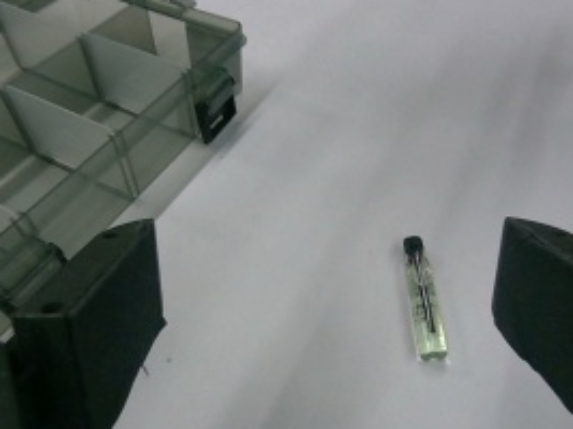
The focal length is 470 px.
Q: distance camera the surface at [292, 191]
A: Roughly 222 millimetres.
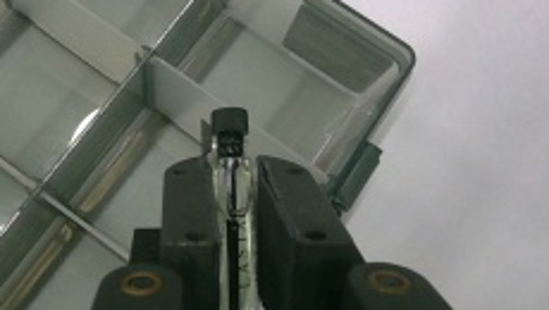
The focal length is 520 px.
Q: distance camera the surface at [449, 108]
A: Roughly 206 millimetres.
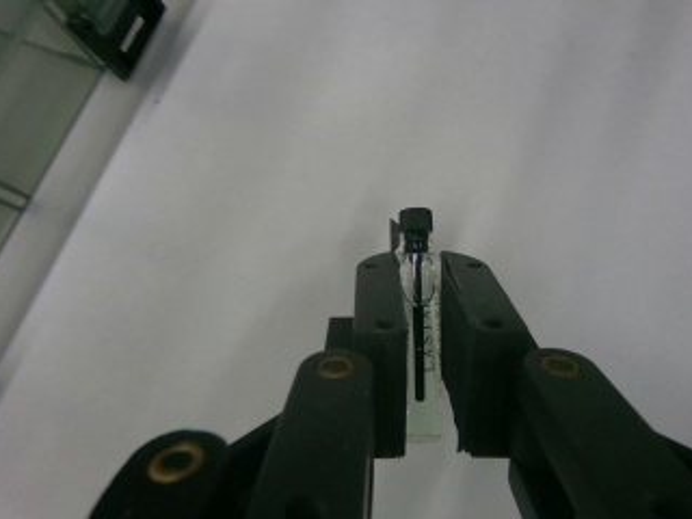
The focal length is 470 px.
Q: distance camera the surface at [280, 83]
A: Roughly 146 millimetres.
